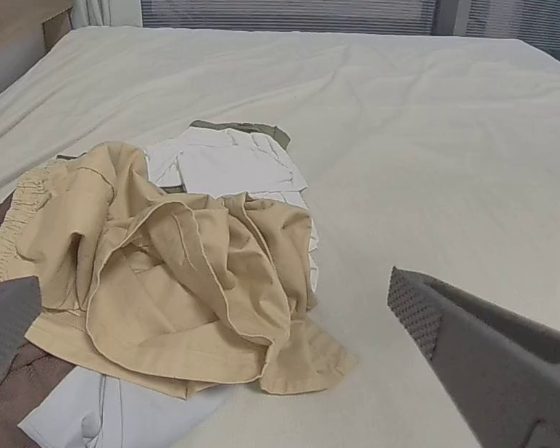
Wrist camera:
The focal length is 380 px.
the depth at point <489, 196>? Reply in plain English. The camera is 602 millimeters from point <489, 196>.
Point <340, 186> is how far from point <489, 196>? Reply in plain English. I'd say 249 millimeters.
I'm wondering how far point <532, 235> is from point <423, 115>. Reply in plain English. Looks like 368 millimeters.
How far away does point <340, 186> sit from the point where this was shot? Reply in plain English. Estimated at 594 millimeters.
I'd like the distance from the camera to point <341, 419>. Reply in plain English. About 347 millimeters.
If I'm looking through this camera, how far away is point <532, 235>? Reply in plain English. Depth: 538 millimeters.
